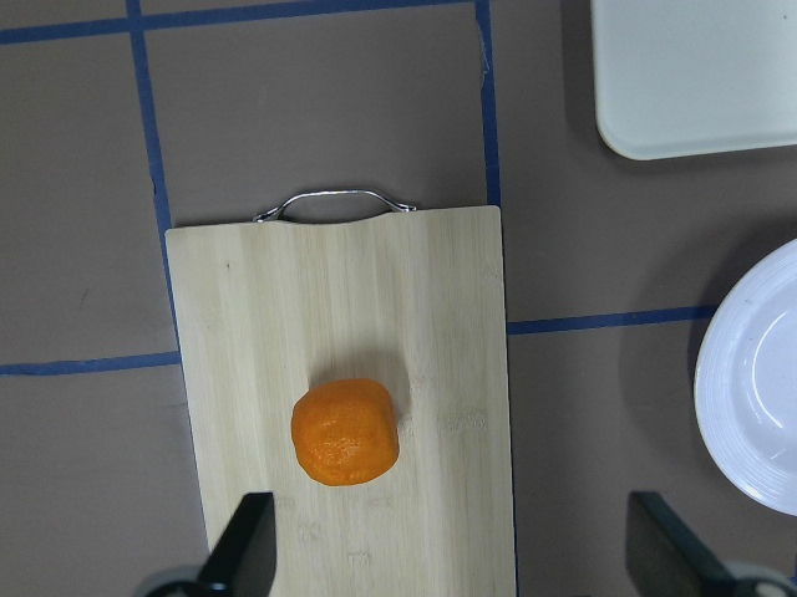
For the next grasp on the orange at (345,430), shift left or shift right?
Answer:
left
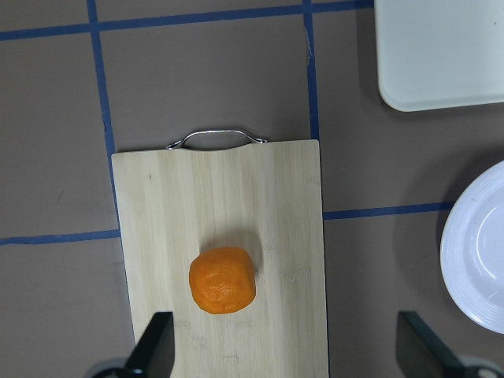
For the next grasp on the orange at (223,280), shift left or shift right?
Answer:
left
